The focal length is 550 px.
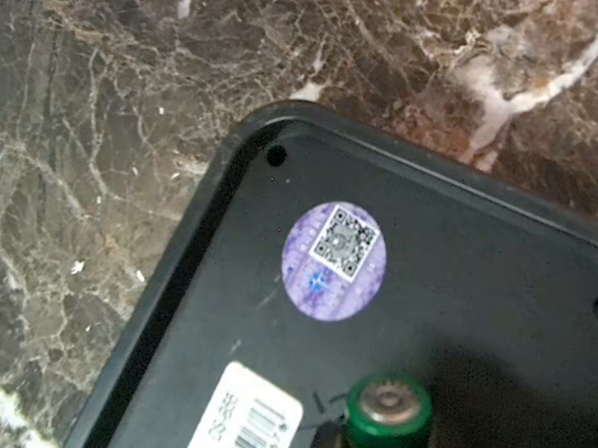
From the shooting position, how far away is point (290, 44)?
0.582 ft

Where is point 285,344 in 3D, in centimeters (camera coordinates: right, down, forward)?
(-0.2, 2.2, 12.1)

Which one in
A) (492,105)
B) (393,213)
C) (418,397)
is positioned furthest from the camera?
(492,105)

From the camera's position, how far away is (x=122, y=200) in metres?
0.188

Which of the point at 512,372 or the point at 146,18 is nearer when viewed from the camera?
the point at 512,372

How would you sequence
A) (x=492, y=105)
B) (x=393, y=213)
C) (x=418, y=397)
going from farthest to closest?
1. (x=492, y=105)
2. (x=393, y=213)
3. (x=418, y=397)

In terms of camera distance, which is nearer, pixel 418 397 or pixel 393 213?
pixel 418 397

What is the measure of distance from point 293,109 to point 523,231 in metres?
0.056

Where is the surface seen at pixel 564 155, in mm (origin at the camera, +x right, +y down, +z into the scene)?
(72, -17, 141)

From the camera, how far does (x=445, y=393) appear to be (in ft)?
0.356

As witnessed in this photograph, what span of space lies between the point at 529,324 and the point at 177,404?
74mm

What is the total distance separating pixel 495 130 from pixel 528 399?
0.072m

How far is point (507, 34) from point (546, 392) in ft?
0.317

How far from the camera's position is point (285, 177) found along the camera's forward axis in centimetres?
12.9

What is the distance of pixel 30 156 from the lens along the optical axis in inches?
8.05

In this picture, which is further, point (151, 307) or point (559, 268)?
point (151, 307)

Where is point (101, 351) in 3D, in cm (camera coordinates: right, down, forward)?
(-5.6, 3.3, 18.0)

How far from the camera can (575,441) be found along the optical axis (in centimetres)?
9.9

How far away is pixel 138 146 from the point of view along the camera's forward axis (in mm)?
190

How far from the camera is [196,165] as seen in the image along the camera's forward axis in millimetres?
181

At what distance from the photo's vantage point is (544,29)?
0.486 feet

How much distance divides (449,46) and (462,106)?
0.019m

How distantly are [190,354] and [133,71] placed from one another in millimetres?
108
